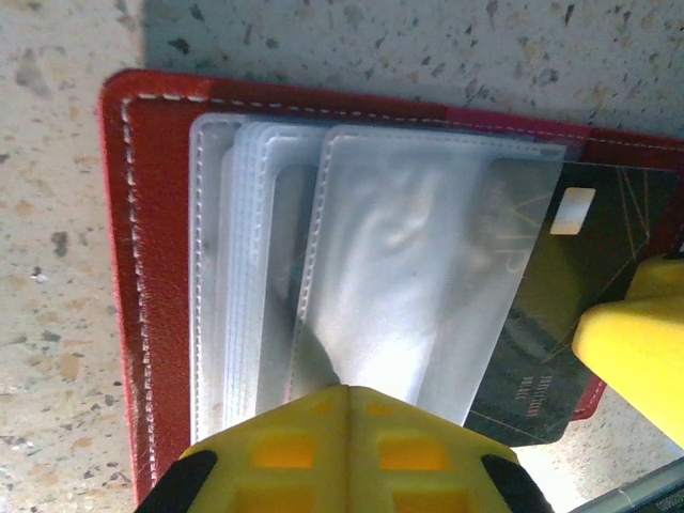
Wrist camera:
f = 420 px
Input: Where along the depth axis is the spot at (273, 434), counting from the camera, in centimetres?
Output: The range from the camera to the spot at (273, 434) is 6.9 cm.
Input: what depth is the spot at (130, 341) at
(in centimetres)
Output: The distance between the lens and the spot at (130, 341) is 7.4 cm.
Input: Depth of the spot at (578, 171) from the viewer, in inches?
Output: The camera sees the spot at (578, 171) at a depth of 3.5 in.
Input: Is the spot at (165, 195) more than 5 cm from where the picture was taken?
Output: Yep.
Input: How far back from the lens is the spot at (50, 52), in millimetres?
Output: The depth of the spot at (50, 52) is 54 mm.
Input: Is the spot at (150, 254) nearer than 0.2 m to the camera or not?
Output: Yep.
